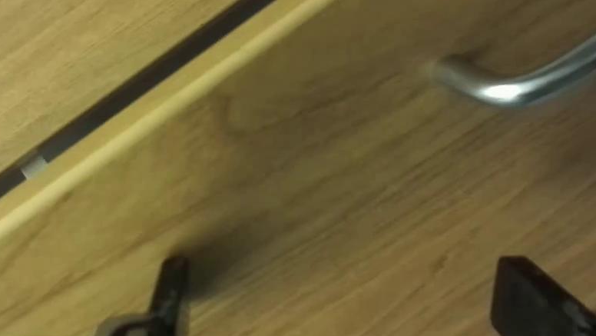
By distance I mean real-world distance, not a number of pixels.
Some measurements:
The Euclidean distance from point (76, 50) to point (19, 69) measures 3.7 centimetres.
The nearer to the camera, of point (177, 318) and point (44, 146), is point (177, 318).
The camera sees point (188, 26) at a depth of 34.1 centimetres.
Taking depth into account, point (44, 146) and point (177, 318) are 25.6 centimetres apart.
